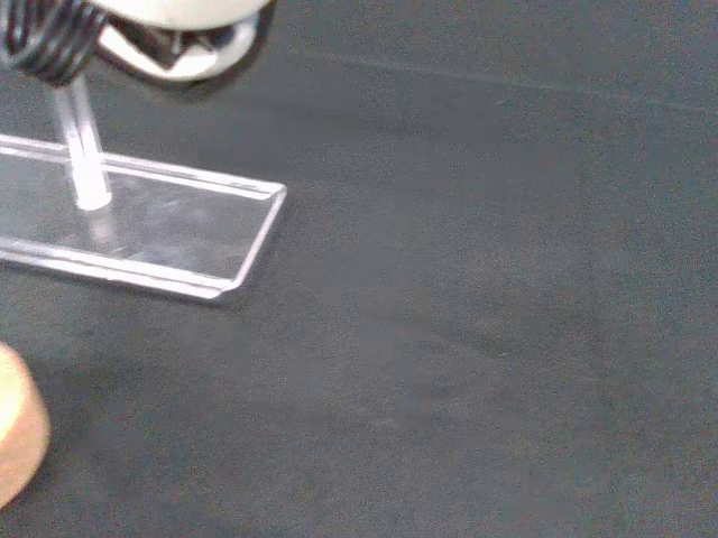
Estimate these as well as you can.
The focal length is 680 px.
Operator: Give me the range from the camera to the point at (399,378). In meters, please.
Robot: Approx. 0.326 m.
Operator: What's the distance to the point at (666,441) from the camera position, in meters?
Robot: Approx. 0.312 m.
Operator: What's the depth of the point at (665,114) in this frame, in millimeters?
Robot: Approx. 541 mm.
